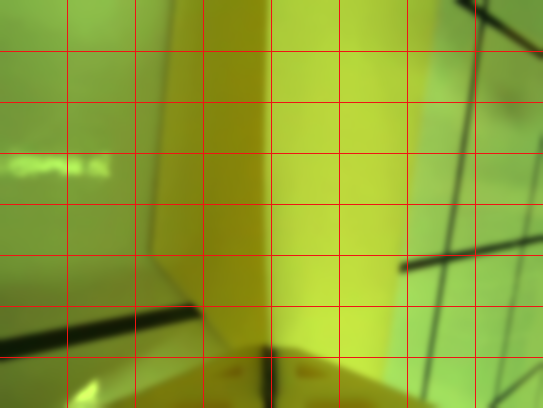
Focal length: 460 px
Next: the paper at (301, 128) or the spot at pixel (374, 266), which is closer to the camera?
the paper at (301, 128)
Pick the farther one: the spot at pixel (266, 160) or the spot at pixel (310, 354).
the spot at pixel (266, 160)
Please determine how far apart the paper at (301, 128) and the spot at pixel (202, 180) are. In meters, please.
about 0.042 metres
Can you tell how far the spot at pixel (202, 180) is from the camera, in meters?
about 0.087 metres
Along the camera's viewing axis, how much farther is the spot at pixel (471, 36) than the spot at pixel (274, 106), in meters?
about 0.068 metres
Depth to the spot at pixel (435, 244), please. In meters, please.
about 0.187 metres
